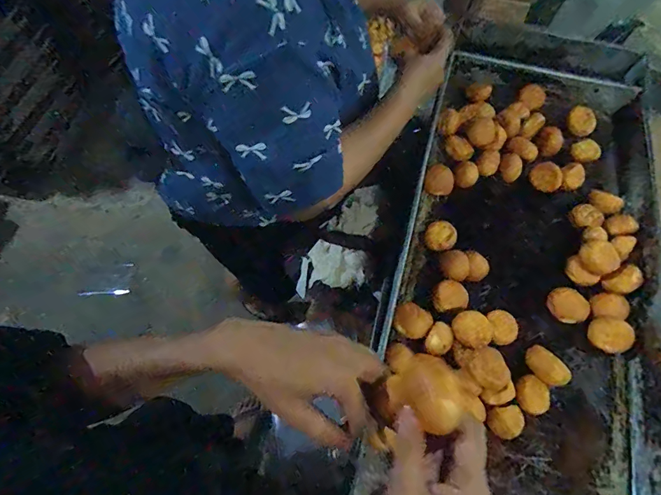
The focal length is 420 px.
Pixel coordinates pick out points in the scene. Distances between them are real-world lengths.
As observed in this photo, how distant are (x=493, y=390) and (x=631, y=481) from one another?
0.198 metres

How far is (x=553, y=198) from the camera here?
71.4cm

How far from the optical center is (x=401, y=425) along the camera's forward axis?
341 mm

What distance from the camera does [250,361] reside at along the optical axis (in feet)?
1.163

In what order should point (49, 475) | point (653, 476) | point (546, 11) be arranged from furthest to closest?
point (546, 11) → point (653, 476) → point (49, 475)

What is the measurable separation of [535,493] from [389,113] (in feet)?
1.789

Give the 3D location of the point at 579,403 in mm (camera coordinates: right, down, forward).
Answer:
(339, 212, 572)

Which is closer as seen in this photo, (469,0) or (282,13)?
(282,13)

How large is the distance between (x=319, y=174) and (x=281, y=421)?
308 millimetres

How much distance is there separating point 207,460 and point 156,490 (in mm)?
41

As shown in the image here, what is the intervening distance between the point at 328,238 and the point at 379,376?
1.257ft

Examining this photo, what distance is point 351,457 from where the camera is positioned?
342 mm

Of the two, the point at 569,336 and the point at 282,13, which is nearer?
the point at 282,13

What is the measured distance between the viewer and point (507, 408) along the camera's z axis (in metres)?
0.538

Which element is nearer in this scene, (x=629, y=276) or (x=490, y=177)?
(x=629, y=276)

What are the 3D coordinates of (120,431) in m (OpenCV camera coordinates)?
(-0.164, 0.143, 0.327)

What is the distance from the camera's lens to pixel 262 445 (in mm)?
345

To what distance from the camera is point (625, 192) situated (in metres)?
0.728

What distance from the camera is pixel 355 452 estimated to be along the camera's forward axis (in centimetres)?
34.3

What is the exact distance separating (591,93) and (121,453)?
910mm

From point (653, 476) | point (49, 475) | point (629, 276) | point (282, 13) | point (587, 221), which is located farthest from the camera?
point (587, 221)

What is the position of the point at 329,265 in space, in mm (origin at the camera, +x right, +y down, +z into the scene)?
(-2, 31, 725)

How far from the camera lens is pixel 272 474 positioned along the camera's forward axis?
0.341 meters
